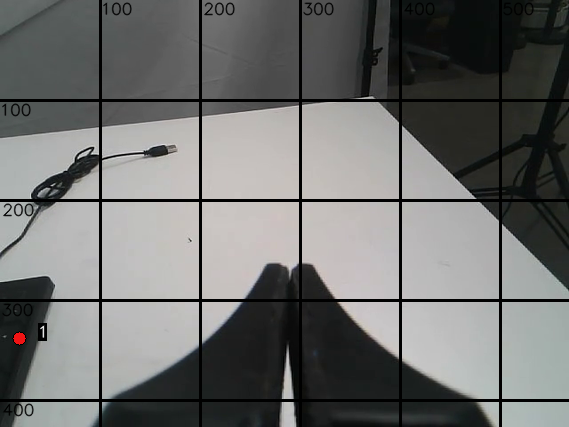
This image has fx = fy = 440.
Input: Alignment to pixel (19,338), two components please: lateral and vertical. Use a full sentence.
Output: Along its own axes, the gripper should go toward pixel (19,338) by 177 millimeters to the left and 121 millimeters down.
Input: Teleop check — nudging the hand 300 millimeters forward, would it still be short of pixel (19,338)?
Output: no
